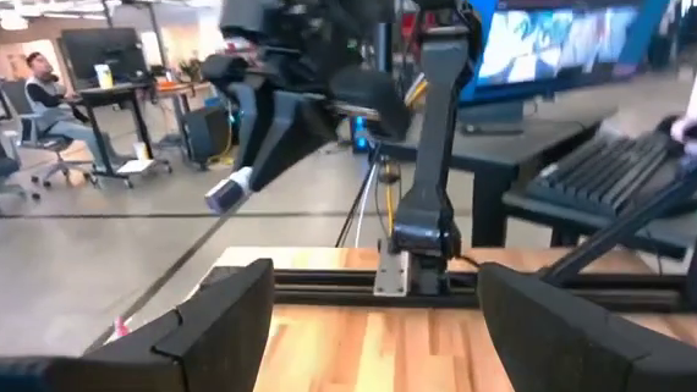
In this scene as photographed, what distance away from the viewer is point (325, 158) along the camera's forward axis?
4379 millimetres

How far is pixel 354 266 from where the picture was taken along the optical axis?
27.74 inches

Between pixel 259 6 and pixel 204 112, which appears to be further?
pixel 204 112

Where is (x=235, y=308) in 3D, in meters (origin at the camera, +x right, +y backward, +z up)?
(-0.022, -0.076, -0.022)

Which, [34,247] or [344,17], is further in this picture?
[34,247]

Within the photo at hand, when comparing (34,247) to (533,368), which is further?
(34,247)

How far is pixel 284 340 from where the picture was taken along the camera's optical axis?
21.68 inches

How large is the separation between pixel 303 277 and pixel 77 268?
2.543 meters

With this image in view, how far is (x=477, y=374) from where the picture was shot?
46.9cm

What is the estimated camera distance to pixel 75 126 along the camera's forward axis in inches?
151.94

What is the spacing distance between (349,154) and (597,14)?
11.776ft

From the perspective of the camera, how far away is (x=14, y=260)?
2673 millimetres

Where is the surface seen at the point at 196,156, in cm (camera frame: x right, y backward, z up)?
(-168.3, -434.8, 43.0)

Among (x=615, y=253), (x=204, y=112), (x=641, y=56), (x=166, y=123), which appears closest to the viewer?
(x=615, y=253)

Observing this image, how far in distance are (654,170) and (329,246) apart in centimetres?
196.2

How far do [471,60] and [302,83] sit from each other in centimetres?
35.5

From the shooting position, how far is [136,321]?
77.44 inches

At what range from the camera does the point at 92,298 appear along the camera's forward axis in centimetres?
218.6

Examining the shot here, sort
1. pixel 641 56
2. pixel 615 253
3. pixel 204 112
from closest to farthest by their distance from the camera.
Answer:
1. pixel 615 253
2. pixel 641 56
3. pixel 204 112

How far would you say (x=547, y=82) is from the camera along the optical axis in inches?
36.09

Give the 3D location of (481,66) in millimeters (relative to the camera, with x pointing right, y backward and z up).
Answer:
(261, -791, 255)

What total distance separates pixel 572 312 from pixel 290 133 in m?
0.246

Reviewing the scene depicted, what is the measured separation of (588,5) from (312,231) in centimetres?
217.3
